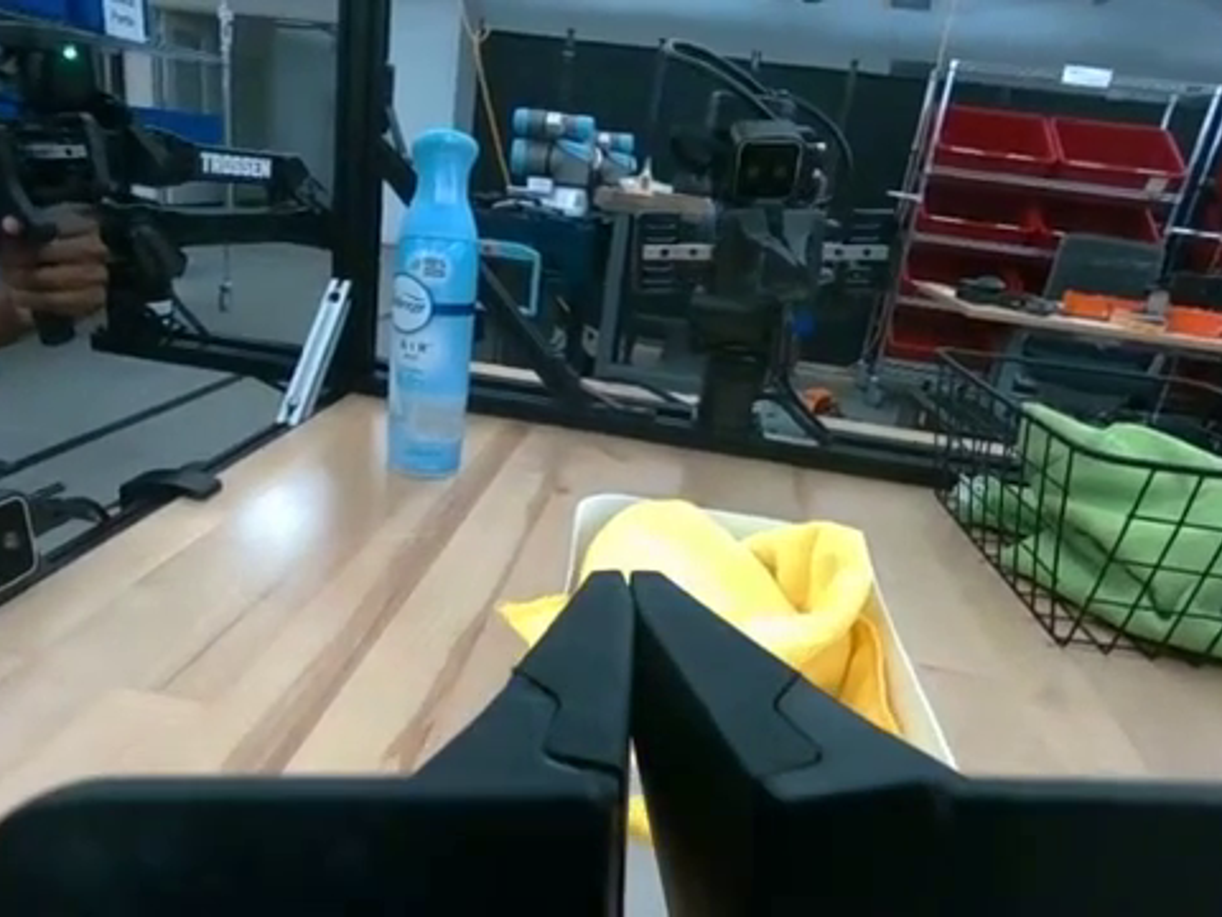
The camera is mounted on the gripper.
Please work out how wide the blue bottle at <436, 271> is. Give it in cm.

5.6 cm

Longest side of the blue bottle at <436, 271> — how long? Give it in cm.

23.8 cm

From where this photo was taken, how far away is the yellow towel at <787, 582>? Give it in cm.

36.8 cm

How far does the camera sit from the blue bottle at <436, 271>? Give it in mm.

561 mm

